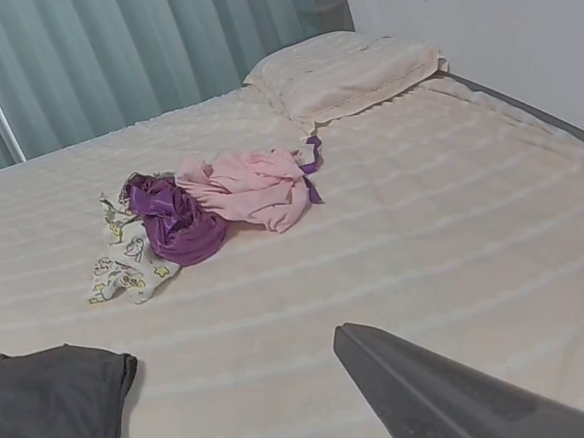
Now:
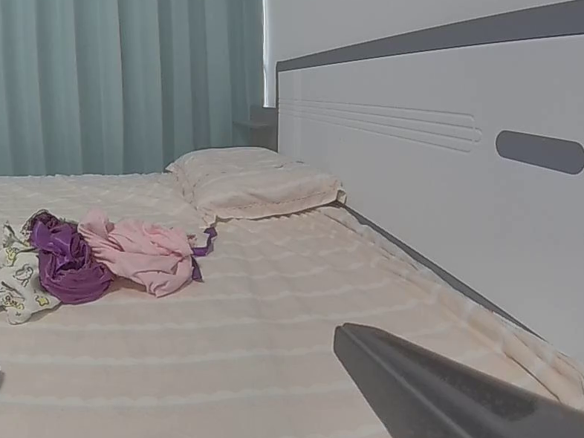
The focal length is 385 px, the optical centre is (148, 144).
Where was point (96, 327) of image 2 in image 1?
[225, 285]
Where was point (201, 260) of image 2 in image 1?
[314, 178]
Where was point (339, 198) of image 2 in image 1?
[441, 67]
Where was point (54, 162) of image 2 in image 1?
[130, 111]
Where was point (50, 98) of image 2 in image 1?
[104, 49]
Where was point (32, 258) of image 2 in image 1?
[138, 228]
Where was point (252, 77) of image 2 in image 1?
out of view
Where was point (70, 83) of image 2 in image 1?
[119, 27]
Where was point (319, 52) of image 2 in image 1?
out of view
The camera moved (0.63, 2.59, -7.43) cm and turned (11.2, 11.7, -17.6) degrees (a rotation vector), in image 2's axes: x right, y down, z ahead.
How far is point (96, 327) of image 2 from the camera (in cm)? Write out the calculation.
Same point in image 1: (225, 285)
Lens distortion: too large to triangulate
Depth ≈ 54.9 cm
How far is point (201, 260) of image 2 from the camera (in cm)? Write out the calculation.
Same point in image 1: (314, 178)
Lens distortion: too large to triangulate
Depth ≈ 76.7 cm
